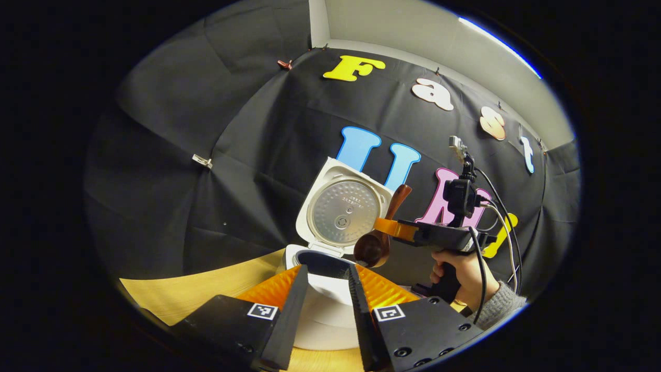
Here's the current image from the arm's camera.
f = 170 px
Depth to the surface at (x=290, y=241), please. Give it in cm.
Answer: Approximately 68.6 cm.
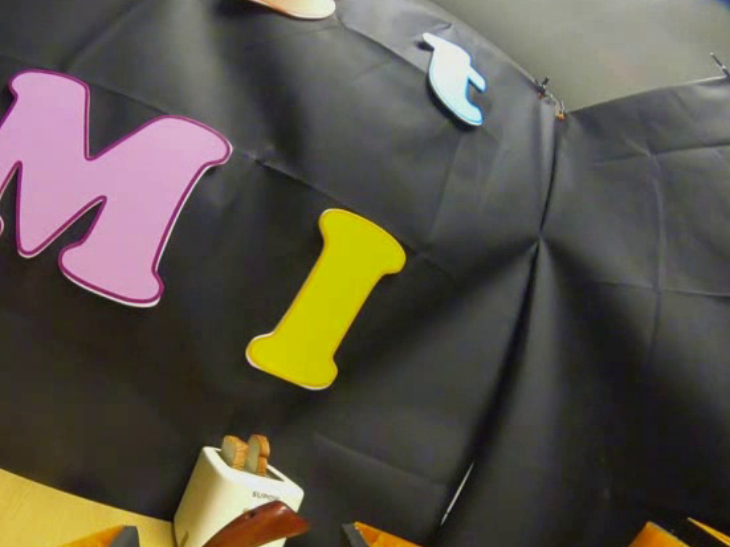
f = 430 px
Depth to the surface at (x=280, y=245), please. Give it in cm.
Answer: Approximately 58.8 cm.
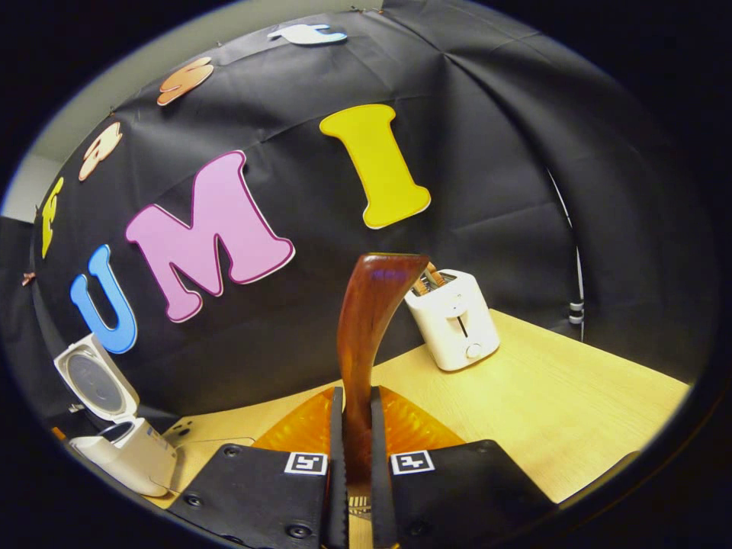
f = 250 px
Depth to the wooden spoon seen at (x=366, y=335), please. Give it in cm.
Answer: Approximately 10.0 cm.
